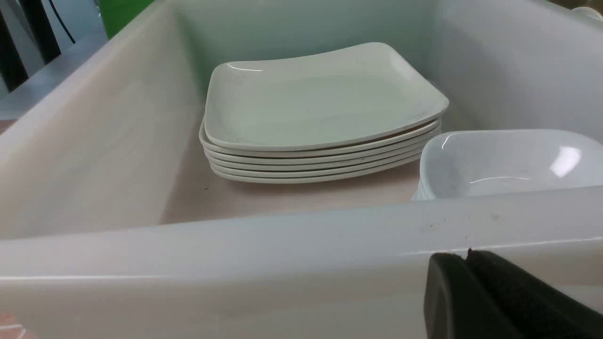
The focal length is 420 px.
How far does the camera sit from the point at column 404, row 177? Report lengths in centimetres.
40.0 cm
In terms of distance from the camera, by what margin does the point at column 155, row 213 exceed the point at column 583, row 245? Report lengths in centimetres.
24.7 cm
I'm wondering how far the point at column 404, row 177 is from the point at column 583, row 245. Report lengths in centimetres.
26.5 cm
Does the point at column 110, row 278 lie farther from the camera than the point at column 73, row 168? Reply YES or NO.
NO
